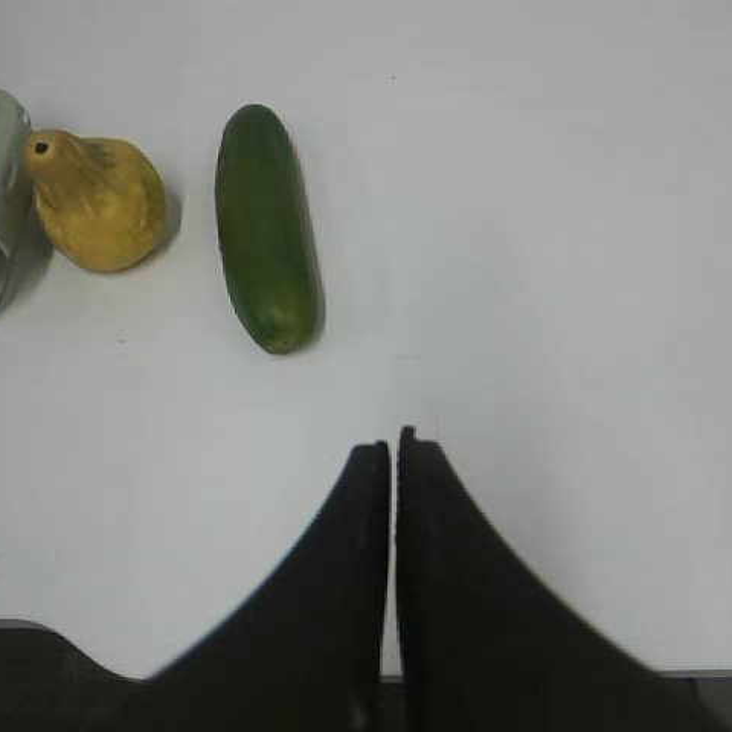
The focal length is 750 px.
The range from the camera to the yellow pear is 379mm.
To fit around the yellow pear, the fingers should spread 65mm.
